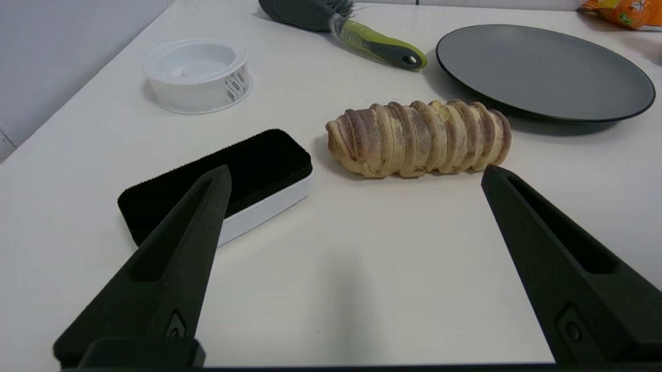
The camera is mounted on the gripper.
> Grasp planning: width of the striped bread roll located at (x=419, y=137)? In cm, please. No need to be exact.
Approx. 6 cm
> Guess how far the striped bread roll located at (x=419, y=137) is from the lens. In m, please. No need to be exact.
Approx. 0.25 m
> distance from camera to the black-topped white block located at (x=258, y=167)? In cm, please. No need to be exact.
Approx. 23 cm
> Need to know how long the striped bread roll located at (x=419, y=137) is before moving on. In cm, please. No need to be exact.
Approx. 14 cm
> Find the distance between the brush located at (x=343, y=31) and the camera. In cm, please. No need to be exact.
Approx. 42 cm
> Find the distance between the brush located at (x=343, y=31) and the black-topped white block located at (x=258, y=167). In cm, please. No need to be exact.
Approx. 28 cm
